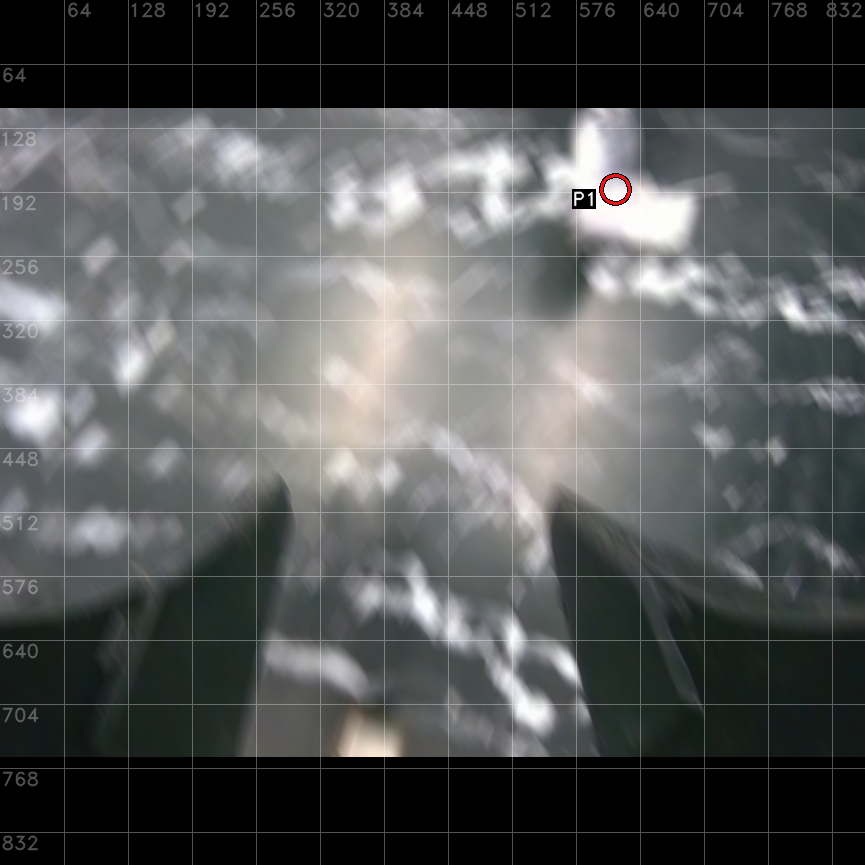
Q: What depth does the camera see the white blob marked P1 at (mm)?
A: 269 mm
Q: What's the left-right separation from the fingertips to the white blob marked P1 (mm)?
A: Right by 99 mm
